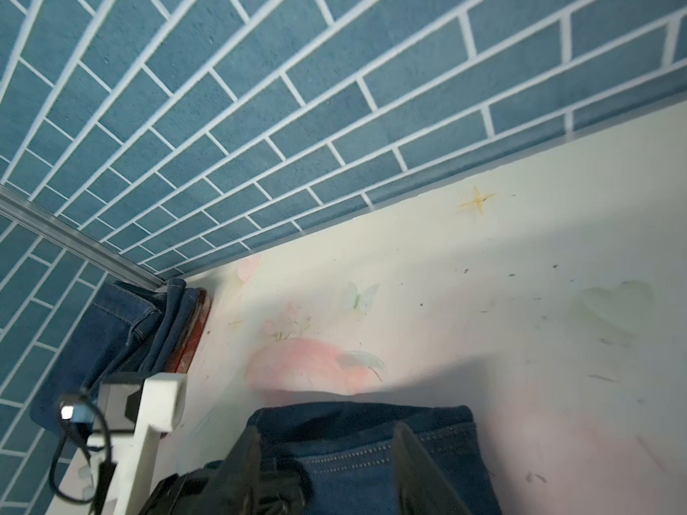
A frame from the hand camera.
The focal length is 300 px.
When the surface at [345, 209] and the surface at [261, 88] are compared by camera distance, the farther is the surface at [345, 209].
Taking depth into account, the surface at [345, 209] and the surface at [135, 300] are 36 cm apart.
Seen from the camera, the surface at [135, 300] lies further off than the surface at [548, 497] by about 28 cm.
